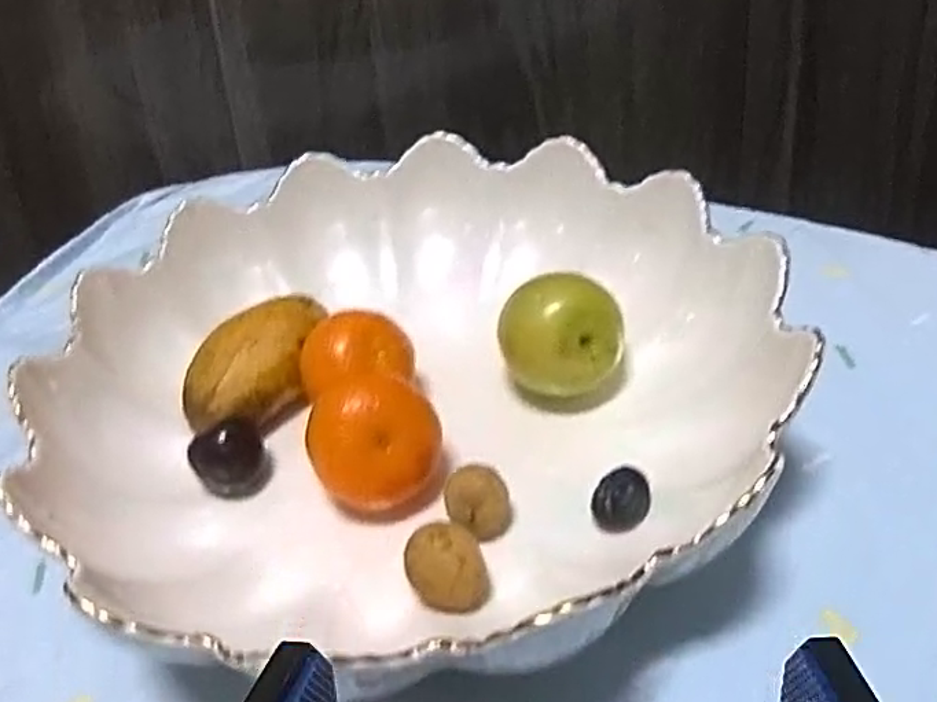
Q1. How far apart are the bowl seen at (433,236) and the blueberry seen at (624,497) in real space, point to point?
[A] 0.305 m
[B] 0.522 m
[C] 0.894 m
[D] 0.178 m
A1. [D]

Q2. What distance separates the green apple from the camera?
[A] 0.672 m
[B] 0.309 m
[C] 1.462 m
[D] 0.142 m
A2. [B]

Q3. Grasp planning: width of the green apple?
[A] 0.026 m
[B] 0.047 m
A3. [B]

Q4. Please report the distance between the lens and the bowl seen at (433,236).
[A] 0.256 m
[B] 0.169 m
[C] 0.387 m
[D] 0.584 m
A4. [C]

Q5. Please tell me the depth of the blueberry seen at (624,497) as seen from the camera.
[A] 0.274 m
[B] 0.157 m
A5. [A]

